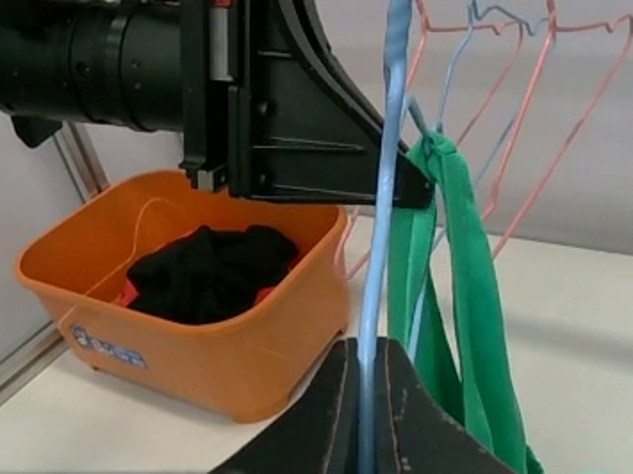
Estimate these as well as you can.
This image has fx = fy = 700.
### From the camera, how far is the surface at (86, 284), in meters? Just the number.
0.982

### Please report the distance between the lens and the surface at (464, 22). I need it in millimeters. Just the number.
906

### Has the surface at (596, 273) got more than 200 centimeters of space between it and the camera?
no

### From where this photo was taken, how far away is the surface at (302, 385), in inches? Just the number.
32.8

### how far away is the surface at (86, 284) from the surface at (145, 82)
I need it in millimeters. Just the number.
727

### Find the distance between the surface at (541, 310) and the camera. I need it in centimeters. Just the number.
86.9

